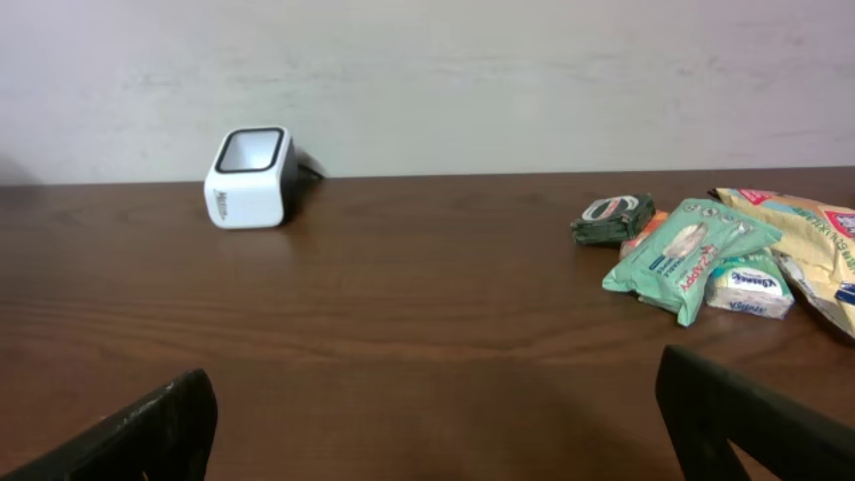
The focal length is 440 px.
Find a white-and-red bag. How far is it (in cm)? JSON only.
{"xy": [802, 241], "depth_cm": 36.7}
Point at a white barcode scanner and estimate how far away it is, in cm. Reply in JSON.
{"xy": [250, 177], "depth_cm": 47.8}
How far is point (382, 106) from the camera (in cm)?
56.2
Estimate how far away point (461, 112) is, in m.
0.558
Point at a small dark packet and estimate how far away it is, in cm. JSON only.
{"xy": [613, 218], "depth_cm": 41.5}
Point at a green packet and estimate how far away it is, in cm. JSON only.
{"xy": [688, 254], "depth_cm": 34.8}
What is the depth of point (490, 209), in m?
0.523
